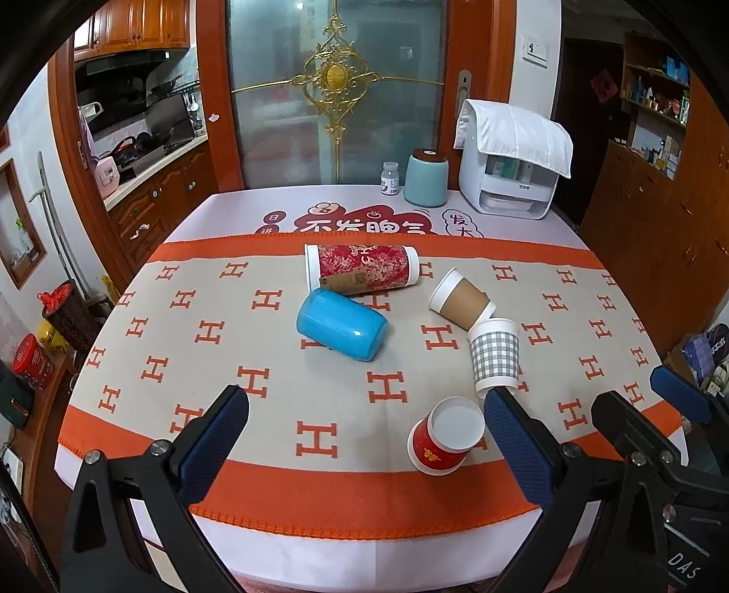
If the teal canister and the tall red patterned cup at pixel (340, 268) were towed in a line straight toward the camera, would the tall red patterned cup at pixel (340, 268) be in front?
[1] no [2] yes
[2]
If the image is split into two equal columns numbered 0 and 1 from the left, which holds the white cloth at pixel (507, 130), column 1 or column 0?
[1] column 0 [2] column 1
[2]
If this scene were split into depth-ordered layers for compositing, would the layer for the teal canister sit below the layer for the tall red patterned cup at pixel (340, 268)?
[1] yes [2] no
[1]
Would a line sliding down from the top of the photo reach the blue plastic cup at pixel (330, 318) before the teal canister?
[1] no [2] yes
[1]
